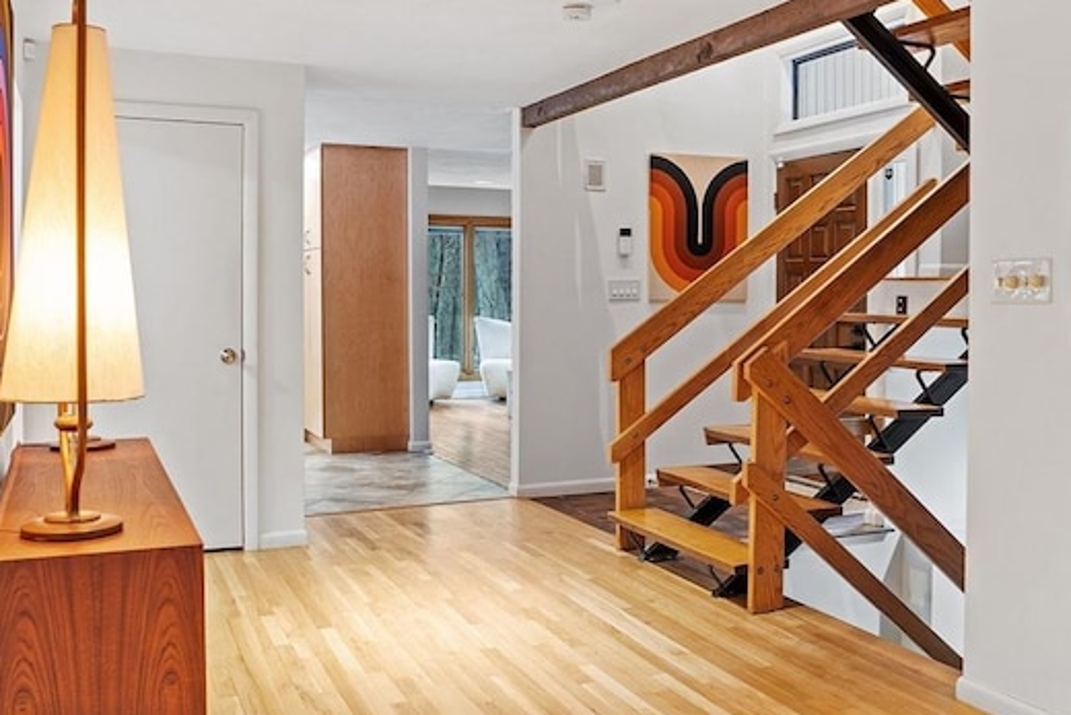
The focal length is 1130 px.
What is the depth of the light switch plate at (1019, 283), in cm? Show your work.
Edge pixels: (993, 281), (1052, 281)
Real size ≈ 16.7 cm
Size in pixels = 1052 - 993 = 59 px
Distance from the camera = focal length × real size / size in pixels = 1130 × 16.7 / 59 = 319.8 cm
